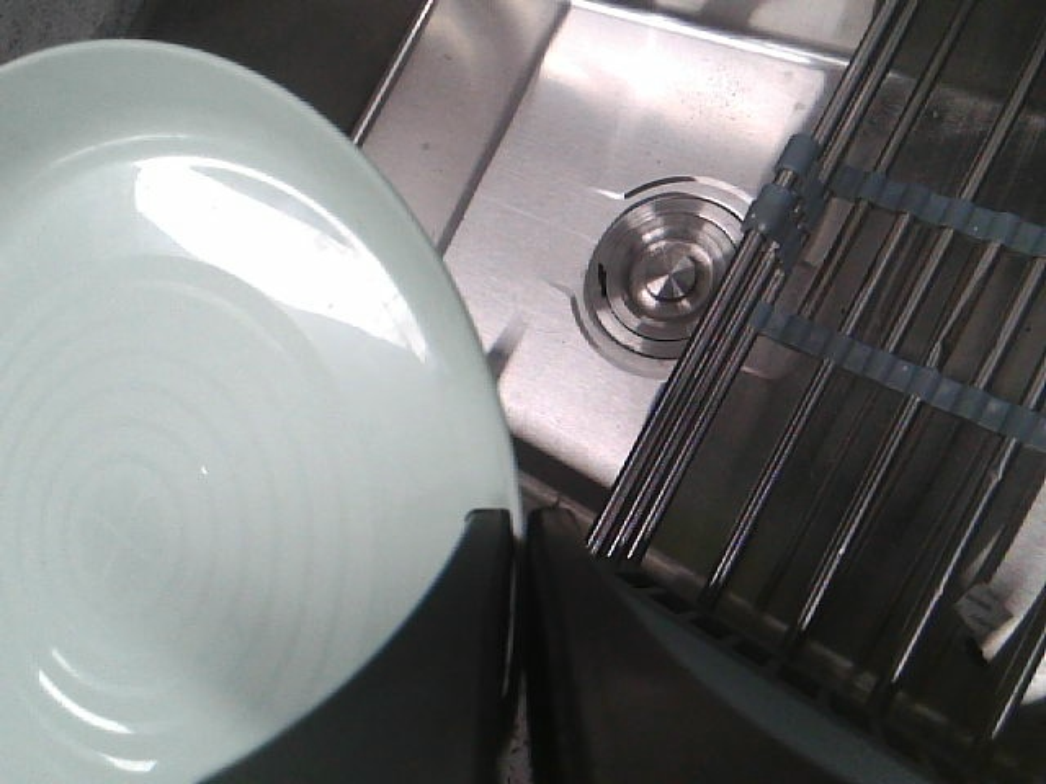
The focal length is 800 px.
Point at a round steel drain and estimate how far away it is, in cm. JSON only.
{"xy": [659, 262], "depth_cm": 52.3}
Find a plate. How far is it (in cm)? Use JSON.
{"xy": [255, 436], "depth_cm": 14.7}
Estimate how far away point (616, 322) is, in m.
0.527
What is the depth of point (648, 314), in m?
0.522
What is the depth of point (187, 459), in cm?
15.0
